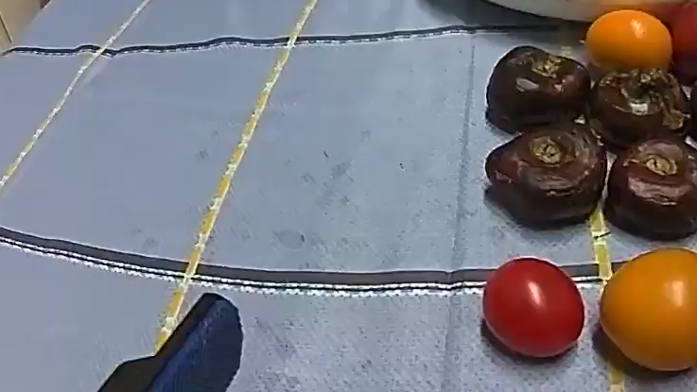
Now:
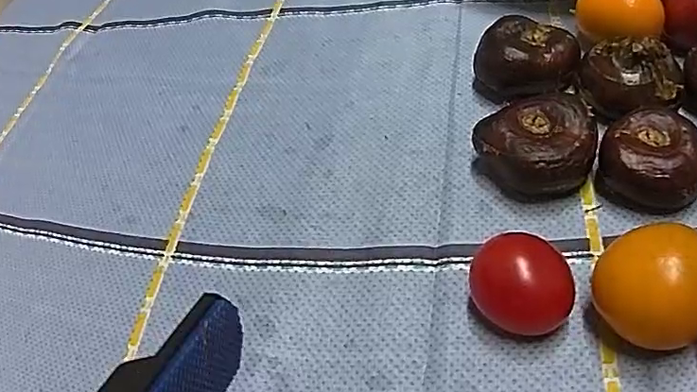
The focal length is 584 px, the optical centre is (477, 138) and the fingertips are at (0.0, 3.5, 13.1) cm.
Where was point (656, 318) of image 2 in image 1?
[662, 340]
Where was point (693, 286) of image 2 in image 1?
out of view
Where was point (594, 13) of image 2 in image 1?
[604, 44]
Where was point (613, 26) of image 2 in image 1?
[622, 57]
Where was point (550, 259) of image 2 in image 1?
[561, 284]
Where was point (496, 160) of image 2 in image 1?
[508, 188]
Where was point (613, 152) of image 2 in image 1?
[621, 180]
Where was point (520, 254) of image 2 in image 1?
[532, 278]
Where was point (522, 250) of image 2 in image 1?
[534, 275]
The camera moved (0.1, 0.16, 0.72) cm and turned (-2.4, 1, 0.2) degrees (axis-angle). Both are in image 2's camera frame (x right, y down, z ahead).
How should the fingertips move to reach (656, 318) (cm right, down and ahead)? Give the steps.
In image 1: (662, 340)
Lens distortion: too large to triangulate
Estimated depth ≈ 14.4 cm
Right of the camera ≈ 4.7 cm
Down from the camera ≈ 4.8 cm
From the fingertips = (right, down, depth) − fingertips = (4.7, 4.8, 14.4) − (0.0, 3.5, 13.1) = (4.7, 1.3, 1.3) cm
Between the fingers? maybe
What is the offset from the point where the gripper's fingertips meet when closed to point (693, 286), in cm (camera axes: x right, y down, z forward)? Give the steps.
In image 1: out of view, so can't triangulate
Estimated depth ≈ 14.4 cm
Right of the camera ≈ 5.7 cm
Down from the camera ≈ 3.9 cm
From the fingertips = (right, down, depth) − fingertips = (5.7, 3.9, 14.4) − (0.0, 3.5, 13.1) = (5.7, 0.4, 1.3) cm
Between the fingers? no
